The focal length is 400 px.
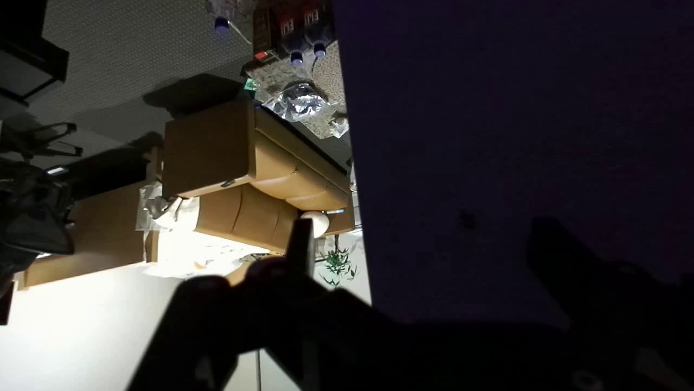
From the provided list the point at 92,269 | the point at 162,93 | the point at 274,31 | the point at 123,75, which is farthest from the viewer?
the point at 92,269

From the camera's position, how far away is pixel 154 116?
3184 mm

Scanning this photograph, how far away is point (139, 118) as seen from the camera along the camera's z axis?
319.0 cm

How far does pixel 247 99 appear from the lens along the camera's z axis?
299.3 cm

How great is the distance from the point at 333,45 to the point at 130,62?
208.1 centimetres

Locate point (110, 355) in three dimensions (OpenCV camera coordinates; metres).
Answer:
(-2.516, 1.677, 4.184)

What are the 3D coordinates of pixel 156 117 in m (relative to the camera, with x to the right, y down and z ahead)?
(-1.553, -0.635, 3.206)

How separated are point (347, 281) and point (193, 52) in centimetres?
330.6

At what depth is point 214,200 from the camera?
11.951 feet

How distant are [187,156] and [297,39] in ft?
7.73

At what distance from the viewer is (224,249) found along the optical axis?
4691 millimetres

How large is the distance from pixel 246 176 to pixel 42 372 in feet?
9.18

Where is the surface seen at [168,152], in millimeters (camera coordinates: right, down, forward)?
(-1455, -349, 3193)

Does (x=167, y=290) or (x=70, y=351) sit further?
(x=167, y=290)

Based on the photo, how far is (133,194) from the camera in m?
3.72

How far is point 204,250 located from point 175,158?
170.6 cm

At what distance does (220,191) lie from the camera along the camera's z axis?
145.88 inches

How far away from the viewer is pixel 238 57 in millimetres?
2601

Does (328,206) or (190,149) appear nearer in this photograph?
(190,149)

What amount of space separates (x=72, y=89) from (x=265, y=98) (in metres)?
2.23

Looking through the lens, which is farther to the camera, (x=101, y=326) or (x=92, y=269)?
(x=101, y=326)

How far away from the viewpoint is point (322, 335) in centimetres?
8.9

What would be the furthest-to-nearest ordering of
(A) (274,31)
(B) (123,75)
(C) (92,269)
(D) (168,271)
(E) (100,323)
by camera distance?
(D) (168,271) > (E) (100,323) > (C) (92,269) > (B) (123,75) > (A) (274,31)
